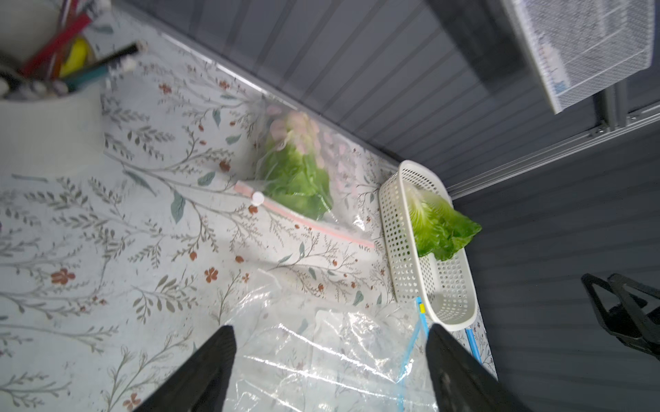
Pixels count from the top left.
- Left or right of the claw is the pink-zipped bag at column 307, row 223?
1: right 2: left
- 2
- What is the remaining forward travel for the fingers to reach the pink-zipped bag at column 307, row 223?
1: 237 mm 2: 152 mm
- 1
